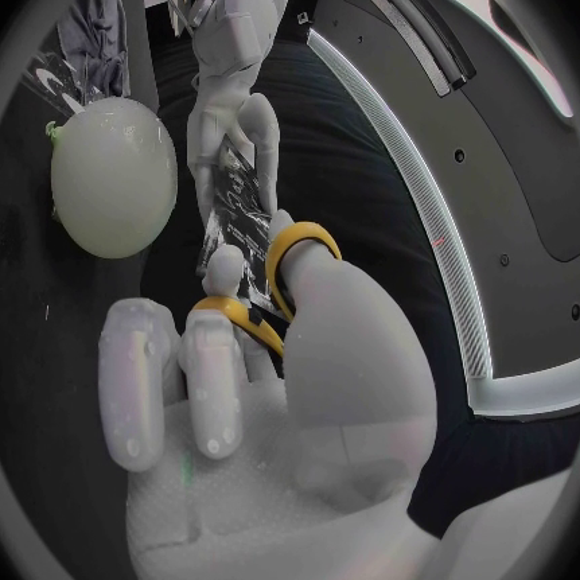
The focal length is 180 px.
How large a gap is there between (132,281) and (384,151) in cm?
181.0

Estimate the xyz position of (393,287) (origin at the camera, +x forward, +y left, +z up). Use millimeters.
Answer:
(970, -606, 14)

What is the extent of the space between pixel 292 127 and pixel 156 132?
1155mm

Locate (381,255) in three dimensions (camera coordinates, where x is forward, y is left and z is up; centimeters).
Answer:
(99.4, -54.1, 16.6)

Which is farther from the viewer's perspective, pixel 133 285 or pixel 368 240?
pixel 368 240

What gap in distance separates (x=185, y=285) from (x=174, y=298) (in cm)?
5.6

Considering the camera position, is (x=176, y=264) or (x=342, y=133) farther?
(x=342, y=133)

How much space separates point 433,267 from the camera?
112.0cm

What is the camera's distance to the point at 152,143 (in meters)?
0.137

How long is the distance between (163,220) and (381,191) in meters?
1.337

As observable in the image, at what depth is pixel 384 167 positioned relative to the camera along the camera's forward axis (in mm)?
1231

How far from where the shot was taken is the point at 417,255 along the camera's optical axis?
1.098 m

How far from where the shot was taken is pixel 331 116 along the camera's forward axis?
1201 mm

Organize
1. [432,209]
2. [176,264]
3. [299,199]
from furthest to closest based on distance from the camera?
[432,209] > [299,199] > [176,264]

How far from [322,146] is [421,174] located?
2.677 feet

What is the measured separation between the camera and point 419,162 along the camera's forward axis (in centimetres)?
109.2

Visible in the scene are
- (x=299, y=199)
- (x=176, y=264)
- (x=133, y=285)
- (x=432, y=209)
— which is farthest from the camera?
(x=432, y=209)

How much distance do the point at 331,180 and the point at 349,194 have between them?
0.412 feet

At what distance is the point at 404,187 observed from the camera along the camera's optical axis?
49.14 inches

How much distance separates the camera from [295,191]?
35.34 inches

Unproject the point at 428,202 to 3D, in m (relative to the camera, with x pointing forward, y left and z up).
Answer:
(1.122, -1.080, 0.544)

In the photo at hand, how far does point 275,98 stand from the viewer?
1.067 m
